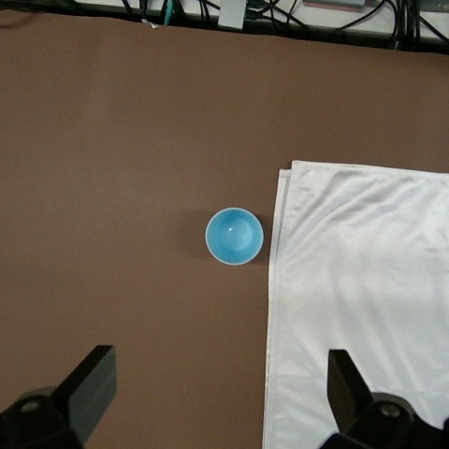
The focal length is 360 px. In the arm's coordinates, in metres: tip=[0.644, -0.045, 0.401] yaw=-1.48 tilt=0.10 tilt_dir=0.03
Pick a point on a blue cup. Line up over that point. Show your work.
Blue cup: pixel (235, 231)
Going straight down, the gripper lands at: (237, 272)
Gap right in the image ≈ -0.002 m
Gap up in the image ≈ 0.063 m
Image right, in the arm's axes = (cos(yaw), sin(yaw)) = (cos(-1.48), sin(-1.48)) = (0.091, -0.996)
Image up, in the arm's axes = (-sin(yaw), cos(yaw)) = (0.996, 0.091)
Move = gap right · image right + gap up · image up = -0.002 · (0.091, -0.996) + 0.063 · (0.996, 0.091) = (0.063, 0.008) m
Goal = tip + move = (0.644, -0.045) + (0.063, 0.008) = (0.707, -0.037) m
Length of the move = √(0.063² + 0.008²) = 0.064 m
Lined up already (within 0.02 m)? 0.064 ≥ 0.02, so no
